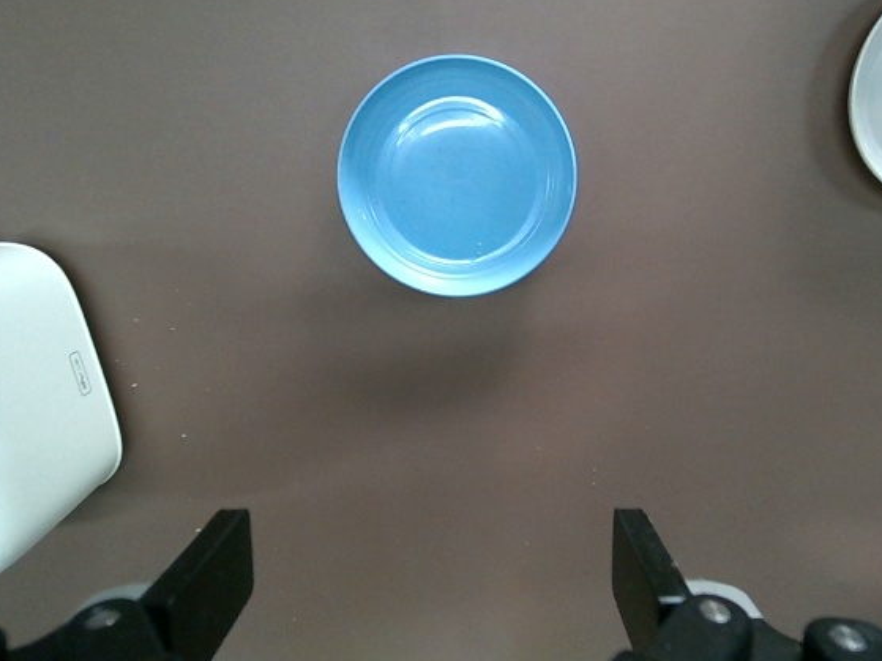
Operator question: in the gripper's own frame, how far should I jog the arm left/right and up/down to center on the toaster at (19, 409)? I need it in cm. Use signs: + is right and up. (-31.6, -4.8)
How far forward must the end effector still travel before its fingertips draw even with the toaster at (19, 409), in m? 0.267
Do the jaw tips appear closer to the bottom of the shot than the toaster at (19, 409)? yes
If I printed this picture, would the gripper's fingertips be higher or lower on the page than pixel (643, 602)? higher
